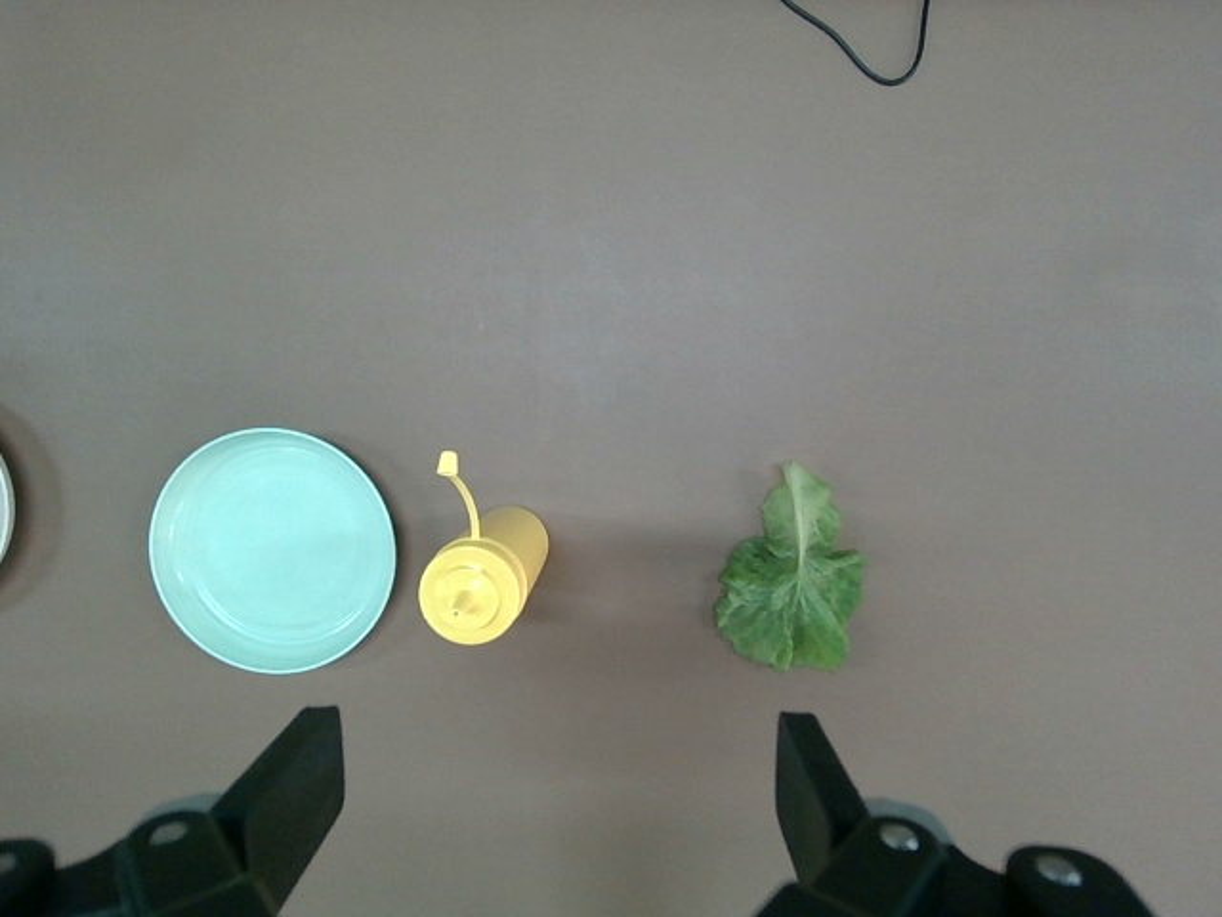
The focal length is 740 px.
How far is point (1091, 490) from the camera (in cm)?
59.7
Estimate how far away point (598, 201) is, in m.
0.584
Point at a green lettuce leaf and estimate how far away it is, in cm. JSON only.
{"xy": [791, 597], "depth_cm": 59.3}
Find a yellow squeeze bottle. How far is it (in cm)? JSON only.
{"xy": [478, 583], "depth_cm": 43.3}
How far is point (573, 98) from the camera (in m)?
0.578
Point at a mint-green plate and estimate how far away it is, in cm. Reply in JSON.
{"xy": [270, 533], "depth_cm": 60.0}
